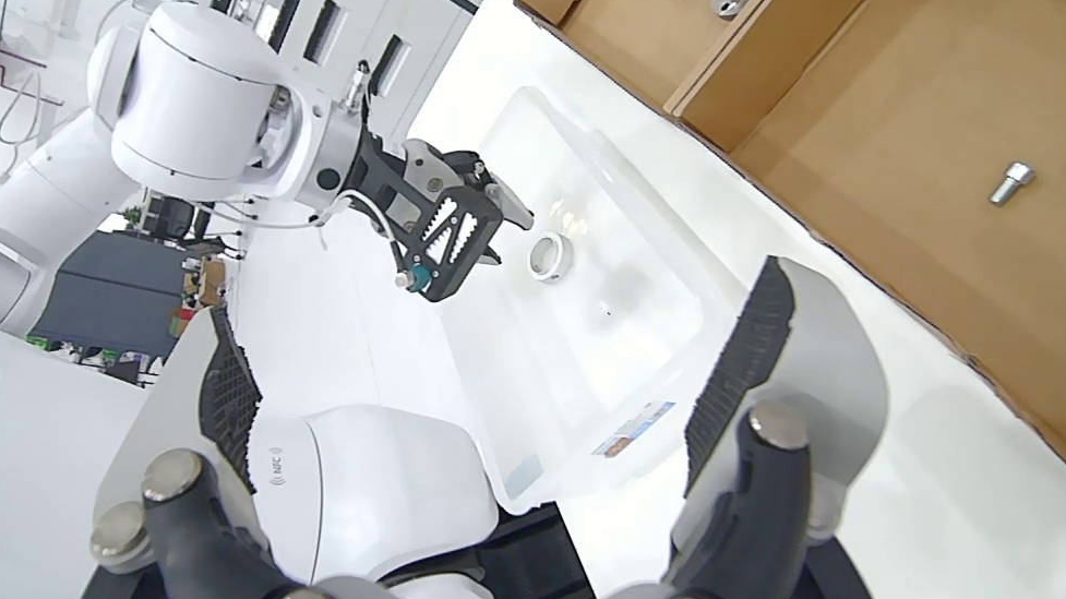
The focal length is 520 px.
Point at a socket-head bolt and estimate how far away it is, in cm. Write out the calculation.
Pixel: (1011, 183)
Endpoints: (990, 202), (1028, 165)
Span in pixels = sqrt((1028 - 990)**2 + (202 - 165)**2) = 53 px
Physical span ~ 2.4 cm
Distance from the camera = focal length * physical span / span in pixels = 520 * 2.4 / 53 = 23.5 cm
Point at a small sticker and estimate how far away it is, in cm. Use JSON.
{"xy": [637, 427], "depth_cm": 33.2}
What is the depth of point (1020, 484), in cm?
21.6
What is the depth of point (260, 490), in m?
0.441
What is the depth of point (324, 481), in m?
0.470
